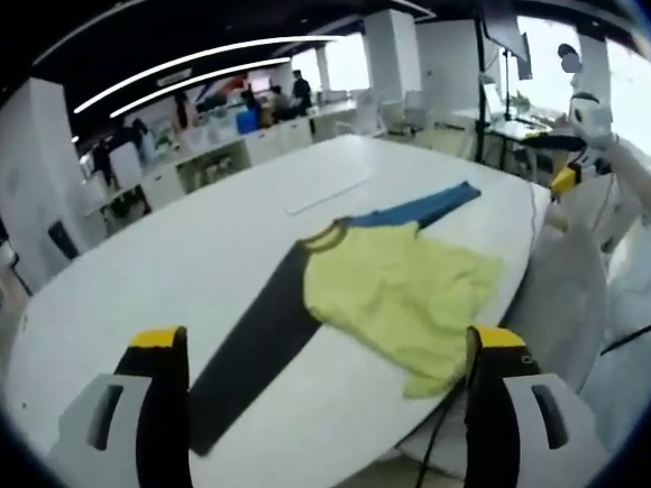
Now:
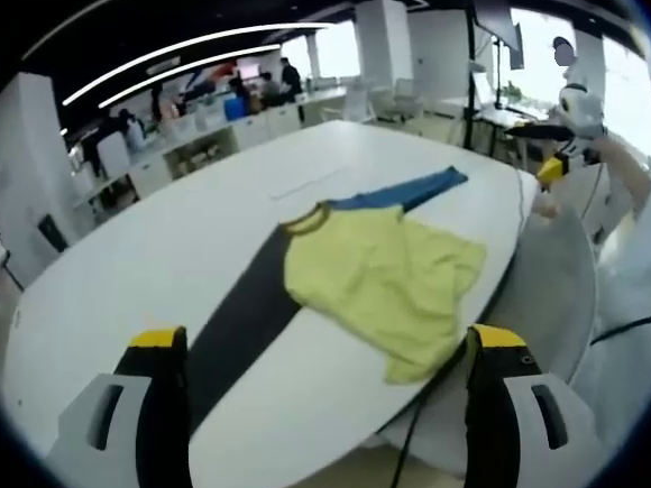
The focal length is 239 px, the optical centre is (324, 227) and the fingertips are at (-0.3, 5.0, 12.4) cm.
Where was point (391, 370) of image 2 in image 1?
[410, 385]
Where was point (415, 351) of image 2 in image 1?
[434, 366]
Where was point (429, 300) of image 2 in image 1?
[446, 315]
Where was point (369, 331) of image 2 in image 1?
[389, 348]
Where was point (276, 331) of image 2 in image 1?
[297, 348]
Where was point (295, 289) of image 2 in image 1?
[315, 307]
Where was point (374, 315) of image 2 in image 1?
[394, 332]
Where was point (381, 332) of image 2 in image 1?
[400, 349]
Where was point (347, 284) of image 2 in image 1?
[366, 301]
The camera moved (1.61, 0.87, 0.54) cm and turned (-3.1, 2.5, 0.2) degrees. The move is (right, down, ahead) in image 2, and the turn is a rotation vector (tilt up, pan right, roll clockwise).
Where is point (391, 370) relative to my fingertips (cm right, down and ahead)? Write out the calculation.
In image 1: (410, 385)
Lens distortion: too large to triangulate
Depth by eye ≈ 25.8 cm
Right of the camera ≈ 8.6 cm
Down from the camera ≈ 18.4 cm
From the fingertips = (right, down, depth) − fingertips = (8.6, 18.4, 25.8) − (-0.3, 5.0, 12.4) = (8.9, 13.4, 13.4) cm
Would the fingertips close on that exact spot? no
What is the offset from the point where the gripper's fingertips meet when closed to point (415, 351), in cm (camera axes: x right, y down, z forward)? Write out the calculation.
In image 1: (434, 366)
Lens distortion: too large to triangulate
Depth by eye ≈ 27.0 cm
Right of the camera ≈ 12.1 cm
Down from the camera ≈ 16.5 cm
From the fingertips = (right, down, depth) − fingertips = (12.1, 16.5, 27.0) − (-0.3, 5.0, 12.4) = (12.4, 11.5, 14.6) cm
Would the fingertips close on that exact spot? no
